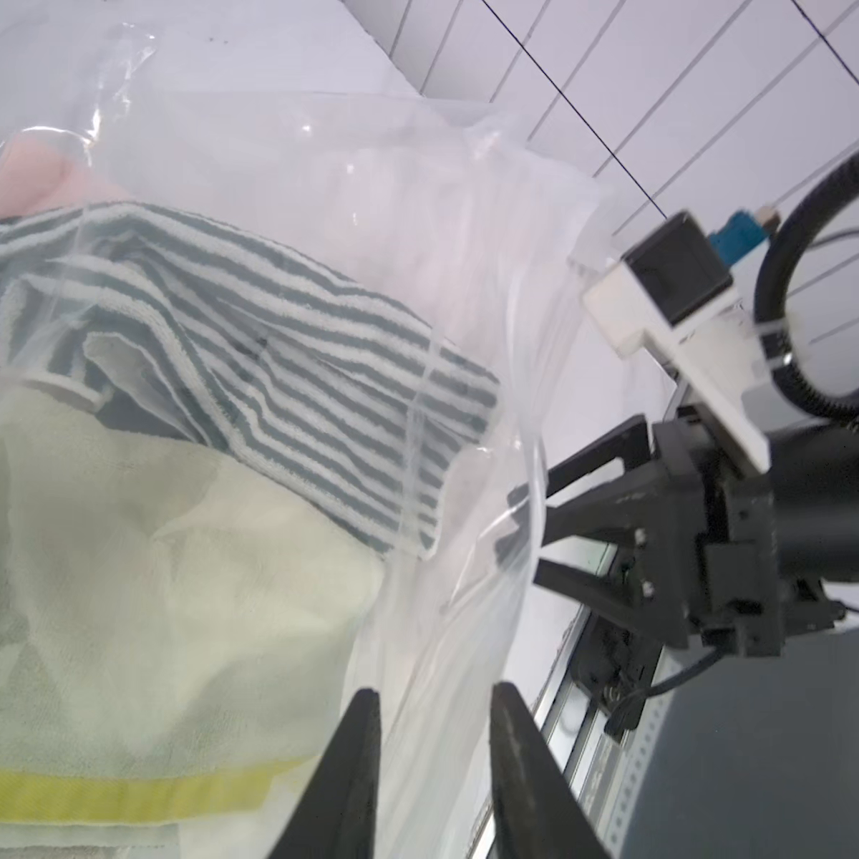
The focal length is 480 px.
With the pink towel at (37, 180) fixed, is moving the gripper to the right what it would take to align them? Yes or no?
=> No.
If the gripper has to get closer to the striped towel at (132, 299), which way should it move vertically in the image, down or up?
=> Up.
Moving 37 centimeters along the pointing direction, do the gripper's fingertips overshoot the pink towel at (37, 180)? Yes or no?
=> Yes.
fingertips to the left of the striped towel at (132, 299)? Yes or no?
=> No.
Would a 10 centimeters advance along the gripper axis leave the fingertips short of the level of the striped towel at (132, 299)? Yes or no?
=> Yes.
